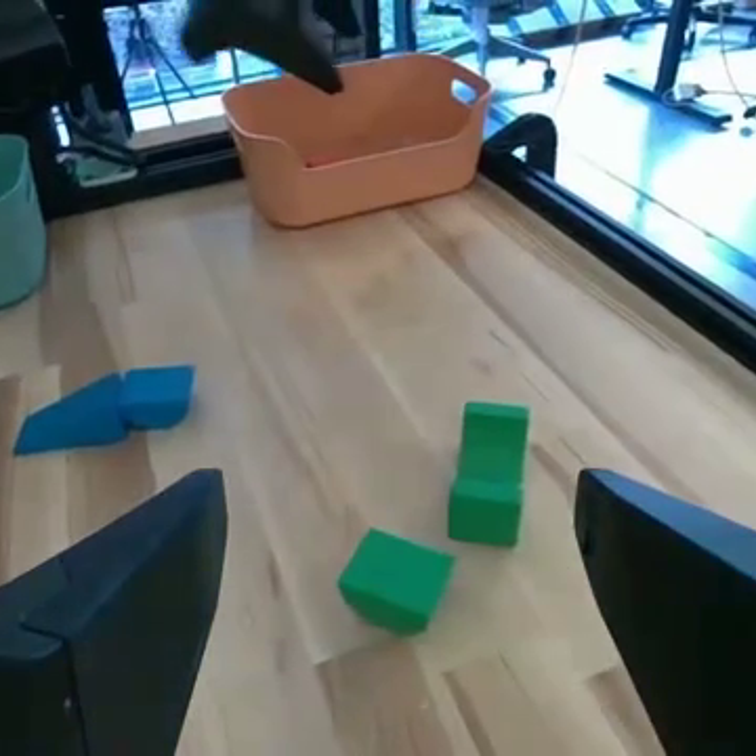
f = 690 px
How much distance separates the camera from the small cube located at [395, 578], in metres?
0.264 metres
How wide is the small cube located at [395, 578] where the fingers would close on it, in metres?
0.039 metres
